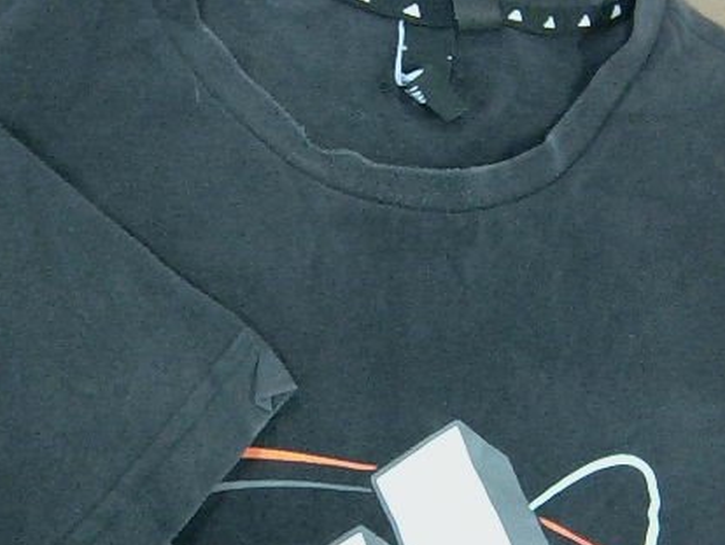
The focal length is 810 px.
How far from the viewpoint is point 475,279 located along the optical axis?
28.2cm

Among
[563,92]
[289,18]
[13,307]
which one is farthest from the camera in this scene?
[563,92]

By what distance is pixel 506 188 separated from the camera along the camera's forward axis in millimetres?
292

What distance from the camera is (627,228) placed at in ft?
1.01

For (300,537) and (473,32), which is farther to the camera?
(473,32)

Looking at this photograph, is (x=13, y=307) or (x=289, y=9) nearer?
(x=13, y=307)

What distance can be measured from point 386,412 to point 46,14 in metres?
0.16

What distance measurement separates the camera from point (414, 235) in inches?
10.91

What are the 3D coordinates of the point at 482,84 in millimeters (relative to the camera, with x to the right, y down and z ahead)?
(43, -67, 300)

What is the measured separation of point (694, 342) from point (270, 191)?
167 millimetres

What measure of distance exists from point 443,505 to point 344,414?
0.04 metres

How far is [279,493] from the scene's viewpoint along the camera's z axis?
244 millimetres

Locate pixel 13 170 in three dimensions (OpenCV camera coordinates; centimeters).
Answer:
(-10.1, -3.0, 23.3)

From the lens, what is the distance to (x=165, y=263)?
0.25m

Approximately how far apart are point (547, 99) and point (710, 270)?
0.09 m

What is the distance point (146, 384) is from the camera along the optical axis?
0.765ft

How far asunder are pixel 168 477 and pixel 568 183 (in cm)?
17.5

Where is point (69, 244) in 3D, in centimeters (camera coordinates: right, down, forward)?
(-8.6, -0.8, 23.4)

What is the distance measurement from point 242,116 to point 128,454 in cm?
11.2

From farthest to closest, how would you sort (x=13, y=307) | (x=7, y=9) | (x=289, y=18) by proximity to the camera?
1. (x=289, y=18)
2. (x=7, y=9)
3. (x=13, y=307)

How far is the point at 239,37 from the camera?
272mm

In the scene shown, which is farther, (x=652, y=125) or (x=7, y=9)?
(x=652, y=125)

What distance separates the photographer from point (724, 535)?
289 mm
